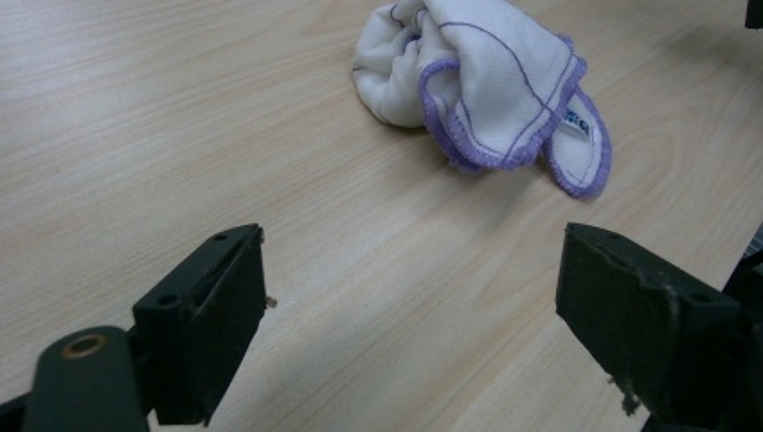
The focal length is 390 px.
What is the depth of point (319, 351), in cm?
13.0
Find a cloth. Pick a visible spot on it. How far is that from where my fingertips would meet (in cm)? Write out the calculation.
Where the fingertips would meet: at (414, 242), depth ≈ 11.4 cm
Cloth: at (465, 71), depth ≈ 15.8 cm
Forward = object depth - fingertip depth = 15.8 - 11.4 = 4.4 cm
Right of the fingertips ≈ 2.4 cm
Down from the fingertips ≈ -6.6 cm
Total distance = √(forward² + right² + down²) = √(4.4² + 2.4² + (-6.6)²) = 8.3 cm
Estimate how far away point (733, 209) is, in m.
0.21
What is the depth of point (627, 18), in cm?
32.7
